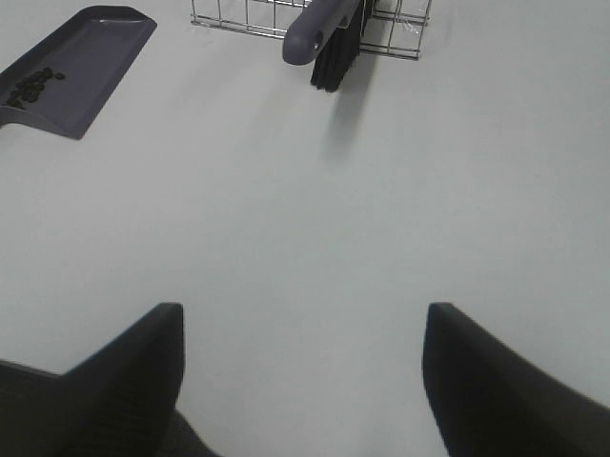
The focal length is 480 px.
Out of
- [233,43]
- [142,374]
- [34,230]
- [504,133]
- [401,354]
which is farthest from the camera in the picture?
[233,43]

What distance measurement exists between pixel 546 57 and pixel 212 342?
20.55 inches

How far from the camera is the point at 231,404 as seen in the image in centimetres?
33.1

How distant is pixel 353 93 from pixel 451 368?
472mm

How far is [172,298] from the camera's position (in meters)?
0.378

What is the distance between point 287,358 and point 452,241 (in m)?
0.178

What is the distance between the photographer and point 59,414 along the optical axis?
2.77 inches

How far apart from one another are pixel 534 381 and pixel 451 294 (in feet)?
1.045

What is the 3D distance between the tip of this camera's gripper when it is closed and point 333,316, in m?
0.259

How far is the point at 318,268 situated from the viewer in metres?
0.400

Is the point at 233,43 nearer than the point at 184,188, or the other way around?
the point at 184,188

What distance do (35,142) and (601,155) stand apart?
1.875 feet

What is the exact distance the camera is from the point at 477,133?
0.508m

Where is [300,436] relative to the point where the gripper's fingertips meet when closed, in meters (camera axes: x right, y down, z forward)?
(-0.003, 0.118, 0.200)

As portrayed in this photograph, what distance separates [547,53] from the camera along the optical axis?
597 mm

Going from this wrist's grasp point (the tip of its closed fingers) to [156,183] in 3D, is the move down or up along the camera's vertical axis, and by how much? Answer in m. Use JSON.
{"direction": "up", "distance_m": 0.059}

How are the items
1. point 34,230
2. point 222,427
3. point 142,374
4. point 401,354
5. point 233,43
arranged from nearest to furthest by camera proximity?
point 142,374, point 222,427, point 401,354, point 34,230, point 233,43

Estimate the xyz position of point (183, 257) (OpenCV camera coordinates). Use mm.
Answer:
(-102, 38, 401)

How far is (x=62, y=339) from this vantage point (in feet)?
1.166

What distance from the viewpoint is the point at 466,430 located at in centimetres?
9.4

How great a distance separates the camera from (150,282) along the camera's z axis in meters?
0.386

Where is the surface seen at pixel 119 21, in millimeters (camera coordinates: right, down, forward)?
(-235, -242, 609)

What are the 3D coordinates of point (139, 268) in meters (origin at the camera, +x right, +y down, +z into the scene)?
(-0.136, 0.047, 0.394)

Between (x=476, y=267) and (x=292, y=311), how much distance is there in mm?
161

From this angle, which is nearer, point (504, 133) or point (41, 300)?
point (41, 300)

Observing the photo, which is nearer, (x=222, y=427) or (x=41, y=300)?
(x=222, y=427)

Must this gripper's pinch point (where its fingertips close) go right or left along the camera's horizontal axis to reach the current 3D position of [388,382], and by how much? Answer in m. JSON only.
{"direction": "right", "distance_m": 0.060}
